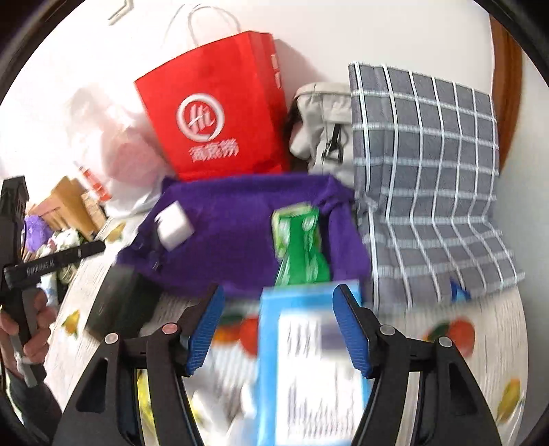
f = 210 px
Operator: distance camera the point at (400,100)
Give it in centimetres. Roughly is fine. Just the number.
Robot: 19
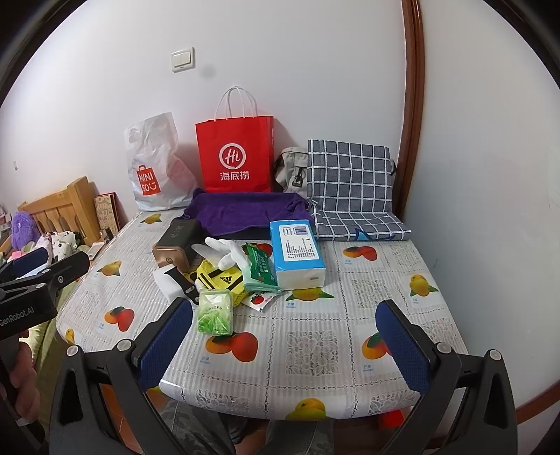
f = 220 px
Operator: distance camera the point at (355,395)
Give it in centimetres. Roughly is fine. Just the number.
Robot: 23
